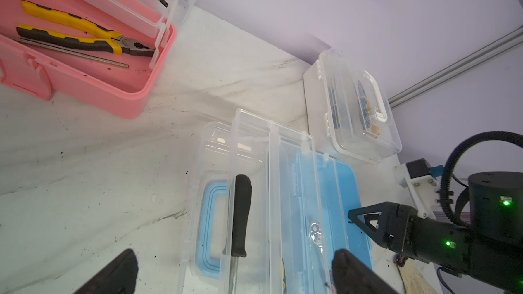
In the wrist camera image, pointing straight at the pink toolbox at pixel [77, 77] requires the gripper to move up.
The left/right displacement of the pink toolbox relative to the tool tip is 19 cm to the left.
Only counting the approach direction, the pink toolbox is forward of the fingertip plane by 18 cm.
